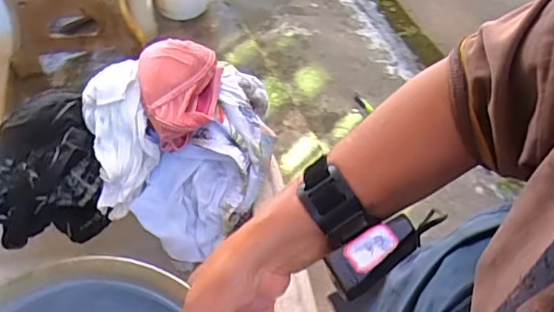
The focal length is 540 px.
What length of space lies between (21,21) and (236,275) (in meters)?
1.563

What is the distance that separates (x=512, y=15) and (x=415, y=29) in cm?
184.7

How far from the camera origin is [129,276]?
471mm

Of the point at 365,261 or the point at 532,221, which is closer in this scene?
the point at 532,221

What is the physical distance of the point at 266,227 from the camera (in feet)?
1.303

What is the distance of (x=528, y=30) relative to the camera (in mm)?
315

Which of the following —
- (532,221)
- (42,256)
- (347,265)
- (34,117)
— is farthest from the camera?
(42,256)

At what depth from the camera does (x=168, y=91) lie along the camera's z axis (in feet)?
1.893

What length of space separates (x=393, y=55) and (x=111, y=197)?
1.593 meters

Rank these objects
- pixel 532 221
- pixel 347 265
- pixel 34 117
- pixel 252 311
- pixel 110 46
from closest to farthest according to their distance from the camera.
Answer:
pixel 532 221
pixel 347 265
pixel 252 311
pixel 34 117
pixel 110 46

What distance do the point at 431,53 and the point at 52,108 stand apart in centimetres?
165.2

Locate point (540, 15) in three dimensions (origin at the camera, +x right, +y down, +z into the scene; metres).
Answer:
(0.152, -0.081, 0.308)

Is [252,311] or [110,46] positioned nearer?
[252,311]

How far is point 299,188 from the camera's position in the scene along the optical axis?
402 millimetres

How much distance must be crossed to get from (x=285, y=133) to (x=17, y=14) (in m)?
0.896

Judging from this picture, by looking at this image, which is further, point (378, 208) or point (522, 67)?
point (378, 208)

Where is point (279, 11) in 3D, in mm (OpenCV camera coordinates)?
(11, -612, 2260)

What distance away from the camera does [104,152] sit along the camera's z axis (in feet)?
1.963

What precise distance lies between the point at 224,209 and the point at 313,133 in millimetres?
1121

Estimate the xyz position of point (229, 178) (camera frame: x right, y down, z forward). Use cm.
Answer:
(-5.4, 2.6, 61.3)

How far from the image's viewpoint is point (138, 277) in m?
0.466

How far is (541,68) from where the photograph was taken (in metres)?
0.298

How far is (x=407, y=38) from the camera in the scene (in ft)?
6.801
